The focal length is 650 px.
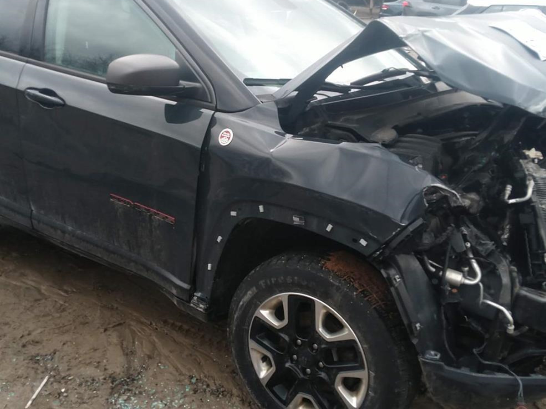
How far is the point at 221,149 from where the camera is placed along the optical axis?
2718 millimetres

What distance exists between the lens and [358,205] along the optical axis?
2365mm

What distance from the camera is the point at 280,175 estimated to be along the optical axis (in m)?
2.56

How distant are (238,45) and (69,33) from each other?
3.08ft

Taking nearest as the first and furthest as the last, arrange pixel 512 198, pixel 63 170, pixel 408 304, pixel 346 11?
pixel 408 304, pixel 512 198, pixel 63 170, pixel 346 11

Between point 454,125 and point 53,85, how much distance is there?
1970 millimetres

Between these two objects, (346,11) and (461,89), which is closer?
(461,89)

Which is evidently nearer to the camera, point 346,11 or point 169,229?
point 169,229

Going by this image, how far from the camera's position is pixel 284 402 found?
9.18 ft

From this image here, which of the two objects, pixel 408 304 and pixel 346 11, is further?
pixel 346 11

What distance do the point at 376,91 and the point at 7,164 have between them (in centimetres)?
209

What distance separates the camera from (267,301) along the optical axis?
271 centimetres

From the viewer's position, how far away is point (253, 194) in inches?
104

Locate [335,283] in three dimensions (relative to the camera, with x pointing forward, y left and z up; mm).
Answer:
(2493, -238, -300)

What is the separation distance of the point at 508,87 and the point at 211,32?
1.34 metres

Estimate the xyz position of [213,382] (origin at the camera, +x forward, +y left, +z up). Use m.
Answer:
(3.15, 0.29, -0.86)

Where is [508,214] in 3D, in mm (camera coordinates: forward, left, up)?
(2770, -991, -41)

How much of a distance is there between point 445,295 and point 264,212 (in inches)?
30.2

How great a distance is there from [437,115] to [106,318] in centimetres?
212

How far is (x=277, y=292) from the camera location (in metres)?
2.67

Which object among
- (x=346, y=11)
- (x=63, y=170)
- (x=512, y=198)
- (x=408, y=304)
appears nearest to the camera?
(x=408, y=304)

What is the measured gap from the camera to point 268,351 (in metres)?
2.78

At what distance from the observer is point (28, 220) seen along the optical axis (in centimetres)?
362
